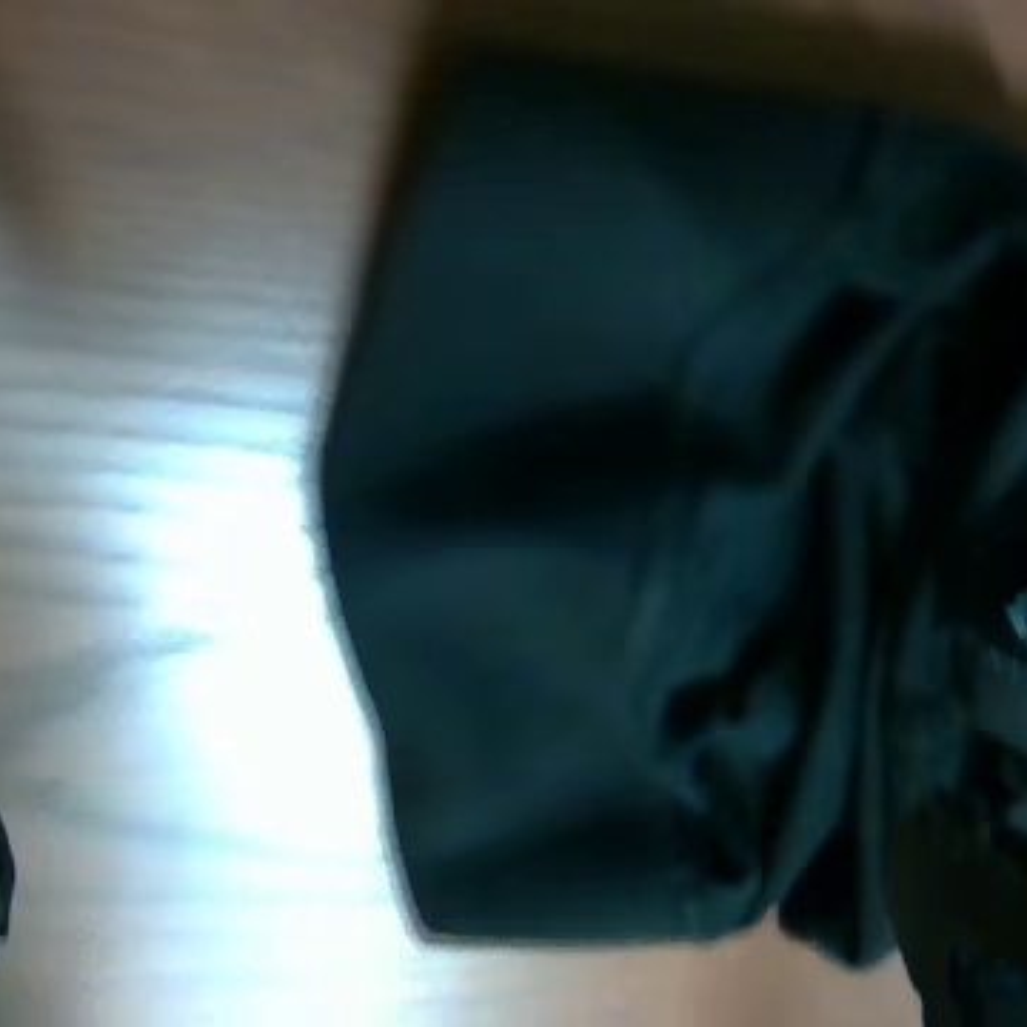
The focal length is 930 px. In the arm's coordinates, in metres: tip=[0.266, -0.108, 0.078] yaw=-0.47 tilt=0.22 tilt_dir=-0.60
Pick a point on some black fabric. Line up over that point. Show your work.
Black fabric: at (788, 383)
Spot straight below the gripper: (343, 485)
Offset right in the image: about 0.085 m
Offset up in the image: about 0.015 m
Image right, in the arm's axes = (cos(yaw), sin(yaw)) = (cos(-0.47), sin(-0.47)) = (0.892, -0.453)
Image up, in the arm's axes = (-sin(yaw), cos(yaw)) = (0.453, 0.892)
Move = offset right * image right + offset up * image up = 0.085 * (0.892, -0.453) + 0.015 * (0.453, 0.892) = (0.083, -0.025) m
Goal = tip + move = (0.266, -0.108) + (0.083, -0.025) = (0.349, -0.133) m
Distance to move = sqrt(0.083^2 + (-0.025)^2) = 0.087 m
Lined up before moving (within 0.02 m)? 0.087 >= 0.02, so no
